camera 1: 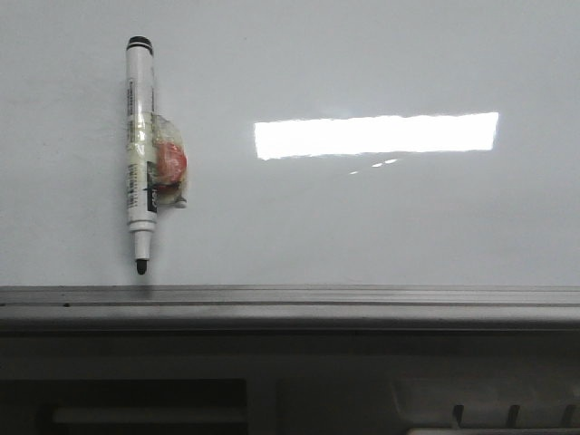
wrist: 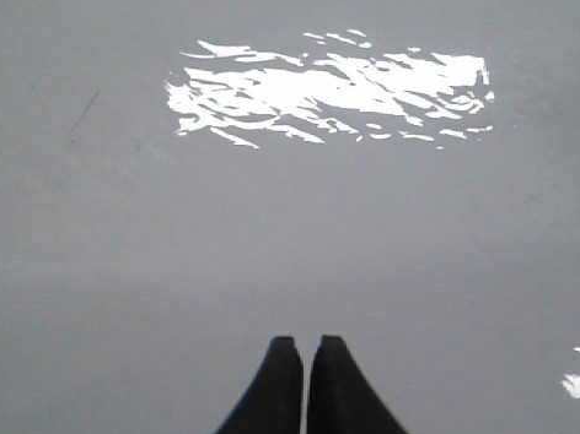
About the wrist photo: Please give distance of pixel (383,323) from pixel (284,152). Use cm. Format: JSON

{"value_cm": 6.7}

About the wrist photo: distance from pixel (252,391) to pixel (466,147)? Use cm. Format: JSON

{"value_cm": 16.1}

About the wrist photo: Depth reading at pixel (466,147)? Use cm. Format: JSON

{"value_cm": 22.5}

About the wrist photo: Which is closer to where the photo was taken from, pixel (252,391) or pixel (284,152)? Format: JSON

{"value": "pixel (252,391)"}

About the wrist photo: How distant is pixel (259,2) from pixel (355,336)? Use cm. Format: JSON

{"value_cm": 12.6}

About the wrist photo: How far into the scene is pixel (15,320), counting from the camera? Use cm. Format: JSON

{"value_cm": 17.8}

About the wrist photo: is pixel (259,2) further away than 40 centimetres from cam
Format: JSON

{"value": false}

